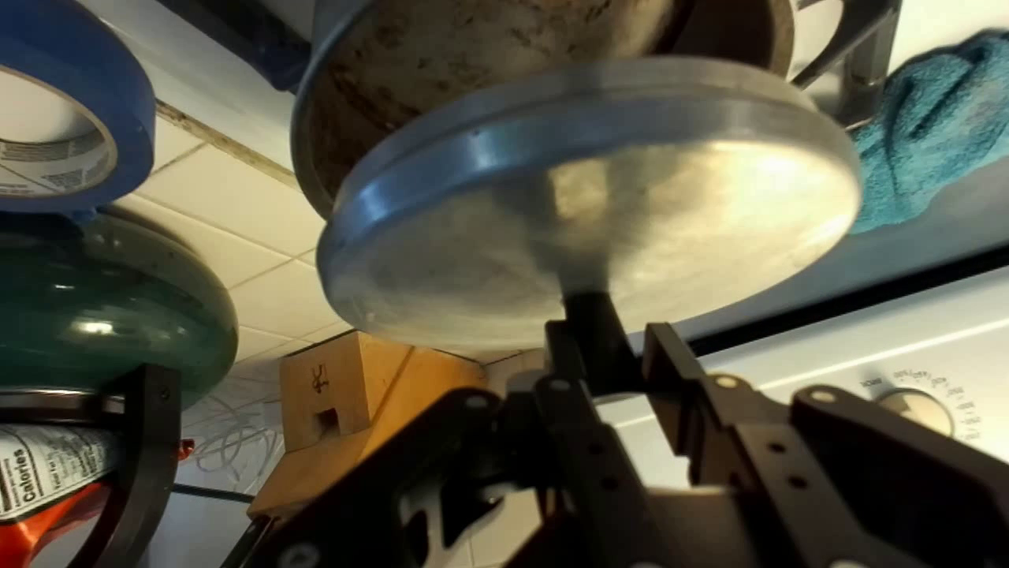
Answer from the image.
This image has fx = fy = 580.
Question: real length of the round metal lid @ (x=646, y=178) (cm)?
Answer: 13.0 centimetres.

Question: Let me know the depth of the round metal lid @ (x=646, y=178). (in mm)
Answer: 118 millimetres.

